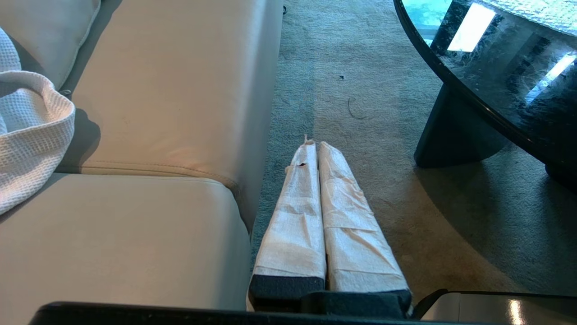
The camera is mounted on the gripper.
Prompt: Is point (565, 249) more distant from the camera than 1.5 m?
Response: no

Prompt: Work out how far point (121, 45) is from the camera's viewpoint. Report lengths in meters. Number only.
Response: 0.428

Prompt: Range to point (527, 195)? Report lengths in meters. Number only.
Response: 0.796

